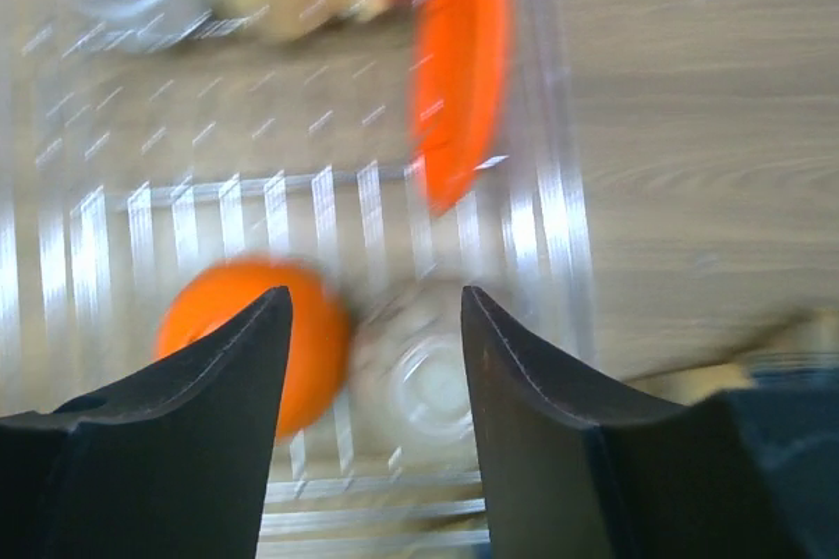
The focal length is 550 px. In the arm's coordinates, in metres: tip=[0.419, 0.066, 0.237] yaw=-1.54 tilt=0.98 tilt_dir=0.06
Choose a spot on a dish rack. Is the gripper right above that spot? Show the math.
Dish rack: pixel (109, 172)
Where the gripper would land: (398, 292)
Error right in the picture ≈ -0.205 m
Error up in the picture ≈ 0.085 m
Picture right, in the arm's axes = (cos(yaw), sin(yaw)) = (cos(-1.54), sin(-1.54)) = (0.031, -1.000)
Picture up, in the arm's axes = (-sin(yaw), cos(yaw)) = (1.000, 0.031)
Move = error right * picture right + error up * picture up = -0.205 * (0.031, -1.000) + 0.085 * (1.000, 0.031) = (0.079, 0.208) m
Goal = tip + move = (0.419, 0.066) + (0.079, 0.208) = (0.498, 0.274) m
Length of the move = sqrt(0.079^2 + 0.208^2) = 0.222 m
Lined up (within 0.02 m)? 0.222 >= 0.02, so no
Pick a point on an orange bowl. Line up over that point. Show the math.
Orange bowl: pixel (218, 294)
Where the gripper would land: (398, 292)
Error right in the picture ≈ -0.097 m
Error up in the picture ≈ 0.000 m
Picture right, in the arm's axes = (cos(yaw), sin(yaw)) = (cos(-1.54), sin(-1.54)) = (0.031, -1.000)
Picture up, in the arm's axes = (-sin(yaw), cos(yaw)) = (1.000, 0.031)
Move = error right * picture right + error up * picture up = -0.097 * (0.031, -1.000) + 0.000 * (1.000, 0.031) = (-0.003, 0.097) m
Goal = tip + move = (0.419, 0.066) + (-0.003, 0.097) = (0.416, 0.163) m
Length of the move = sqrt((-0.003)^2 + 0.097^2) = 0.097 m
Already lined up (within 0.02 m)? 0.097 >= 0.02, so no
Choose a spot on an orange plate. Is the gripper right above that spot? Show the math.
Orange plate: pixel (466, 21)
Where the gripper would land: (398, 292)
Error right in the picture ≈ 0.036 m
Error up in the picture ≈ 0.126 m
Picture right, in the arm's axes = (cos(yaw), sin(yaw)) = (cos(-1.54), sin(-1.54)) = (0.031, -1.000)
Picture up, in the arm's axes = (-sin(yaw), cos(yaw)) = (1.000, 0.031)
Move = error right * picture right + error up * picture up = 0.036 * (0.031, -1.000) + 0.126 * (1.000, 0.031) = (0.127, -0.032) m
Goal = tip + move = (0.419, 0.066) + (0.127, -0.032) = (0.546, 0.034) m
Length of the move = sqrt(0.127^2 + (-0.032)^2) = 0.131 m
Lined up (within 0.02 m)? 0.131 >= 0.02, so no
